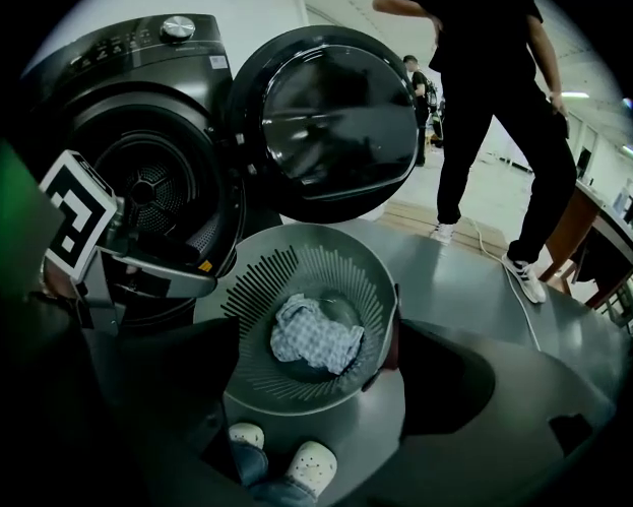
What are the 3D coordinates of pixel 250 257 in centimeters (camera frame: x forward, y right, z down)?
(36.4, -16.4, 1.1)

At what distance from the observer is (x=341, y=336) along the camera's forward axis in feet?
1.23

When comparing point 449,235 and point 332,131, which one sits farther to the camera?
point 449,235

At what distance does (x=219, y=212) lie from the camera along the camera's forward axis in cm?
32.7

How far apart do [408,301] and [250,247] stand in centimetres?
50.2

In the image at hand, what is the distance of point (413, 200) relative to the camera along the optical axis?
109.8 cm

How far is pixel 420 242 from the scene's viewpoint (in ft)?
2.04

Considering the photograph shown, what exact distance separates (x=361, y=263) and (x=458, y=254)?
0.58m

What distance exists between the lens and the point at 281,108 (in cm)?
19.5

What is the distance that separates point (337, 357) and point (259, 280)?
0.29 metres

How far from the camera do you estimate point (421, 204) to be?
1040mm

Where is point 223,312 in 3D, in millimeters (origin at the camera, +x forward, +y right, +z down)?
(298, -206, 131)

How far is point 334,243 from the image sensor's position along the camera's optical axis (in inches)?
12.99

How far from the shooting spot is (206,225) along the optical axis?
343mm

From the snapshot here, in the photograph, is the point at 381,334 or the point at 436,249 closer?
the point at 381,334

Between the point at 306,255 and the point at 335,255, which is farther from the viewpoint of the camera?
the point at 306,255

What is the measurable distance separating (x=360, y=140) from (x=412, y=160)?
0.14m

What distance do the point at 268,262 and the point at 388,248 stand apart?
49.5cm

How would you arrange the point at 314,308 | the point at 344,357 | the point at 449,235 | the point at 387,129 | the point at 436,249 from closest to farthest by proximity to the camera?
the point at 387,129
the point at 344,357
the point at 314,308
the point at 436,249
the point at 449,235

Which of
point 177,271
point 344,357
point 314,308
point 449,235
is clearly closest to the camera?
point 177,271

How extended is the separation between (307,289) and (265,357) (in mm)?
248

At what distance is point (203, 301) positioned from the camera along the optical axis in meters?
0.26

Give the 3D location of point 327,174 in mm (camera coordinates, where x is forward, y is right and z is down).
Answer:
(285, 22, -159)
